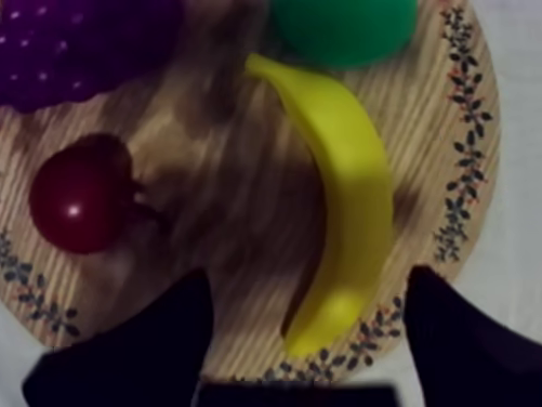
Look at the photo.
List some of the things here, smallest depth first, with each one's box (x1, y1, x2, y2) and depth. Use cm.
1. red toy fruit: [29, 134, 156, 254], 14.4 cm
2. green toy fruit: [272, 0, 418, 69], 16.5 cm
3. yellow banana: [246, 54, 393, 356], 18.3 cm

